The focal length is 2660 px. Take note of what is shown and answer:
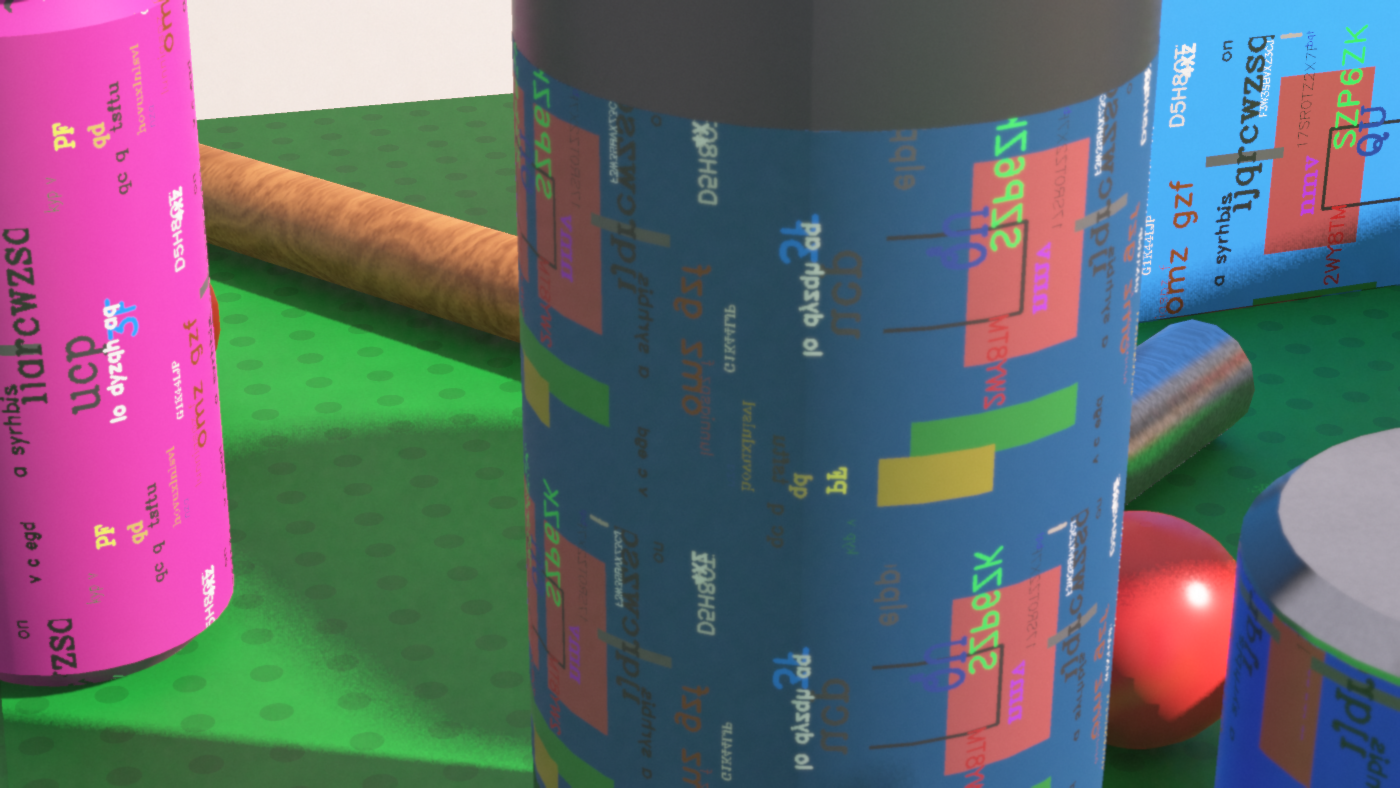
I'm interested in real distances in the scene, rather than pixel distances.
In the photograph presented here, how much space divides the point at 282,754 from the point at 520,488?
113 mm

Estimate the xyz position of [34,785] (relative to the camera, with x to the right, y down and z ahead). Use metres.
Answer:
(-0.118, 0.070, 0.473)

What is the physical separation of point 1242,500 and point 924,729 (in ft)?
0.762

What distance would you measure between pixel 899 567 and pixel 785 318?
39mm

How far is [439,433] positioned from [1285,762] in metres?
0.335

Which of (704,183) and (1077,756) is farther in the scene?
(1077,756)

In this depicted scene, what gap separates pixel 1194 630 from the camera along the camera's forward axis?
461 millimetres

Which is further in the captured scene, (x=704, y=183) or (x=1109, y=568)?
(x=1109, y=568)

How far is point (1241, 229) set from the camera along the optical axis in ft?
2.171

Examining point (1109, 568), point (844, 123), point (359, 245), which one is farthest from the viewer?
point (359, 245)

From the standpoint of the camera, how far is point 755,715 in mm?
360

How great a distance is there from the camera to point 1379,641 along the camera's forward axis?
281mm

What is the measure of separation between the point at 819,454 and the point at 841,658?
0.030 meters

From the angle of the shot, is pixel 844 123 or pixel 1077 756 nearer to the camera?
pixel 844 123

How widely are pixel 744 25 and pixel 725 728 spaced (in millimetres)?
99

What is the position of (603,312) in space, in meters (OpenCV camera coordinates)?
(-0.013, -0.011, 0.347)

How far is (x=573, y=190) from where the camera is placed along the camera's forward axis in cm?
34.5

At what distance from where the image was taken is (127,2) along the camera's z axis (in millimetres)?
457

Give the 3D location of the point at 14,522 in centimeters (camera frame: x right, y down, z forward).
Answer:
(-12.4, 2.3, 48.2)

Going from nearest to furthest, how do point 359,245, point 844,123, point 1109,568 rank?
1. point 844,123
2. point 1109,568
3. point 359,245

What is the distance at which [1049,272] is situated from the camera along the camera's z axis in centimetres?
34.1

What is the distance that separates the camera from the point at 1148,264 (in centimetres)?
65.7

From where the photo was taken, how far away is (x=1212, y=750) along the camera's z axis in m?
0.484
